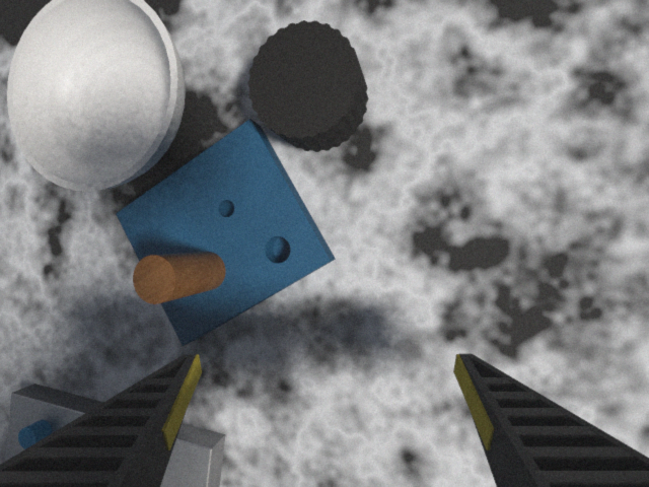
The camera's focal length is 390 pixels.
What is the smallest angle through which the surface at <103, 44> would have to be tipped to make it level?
Approx. 44 degrees
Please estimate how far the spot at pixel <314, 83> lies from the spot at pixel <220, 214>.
Approx. 6.4cm
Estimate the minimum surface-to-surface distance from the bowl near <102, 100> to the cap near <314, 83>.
Approx. 2.8cm
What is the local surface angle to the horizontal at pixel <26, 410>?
Approx. 0 degrees
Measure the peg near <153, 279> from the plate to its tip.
Approx. 3.5cm
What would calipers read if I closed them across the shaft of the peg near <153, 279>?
Approx. 1.7cm
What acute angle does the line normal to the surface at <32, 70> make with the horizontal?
Approx. 21 degrees
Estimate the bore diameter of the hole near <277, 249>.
Approx. 1.1cm
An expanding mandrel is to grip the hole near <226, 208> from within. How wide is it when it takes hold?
Approx. 0.7cm
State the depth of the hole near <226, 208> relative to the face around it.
Approx. 0.8cm
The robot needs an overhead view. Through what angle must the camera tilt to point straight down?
Approx. 13 degrees
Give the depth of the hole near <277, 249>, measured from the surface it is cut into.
Approx. 0.9cm
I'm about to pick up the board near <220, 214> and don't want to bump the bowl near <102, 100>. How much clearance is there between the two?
Approx. 0.7cm
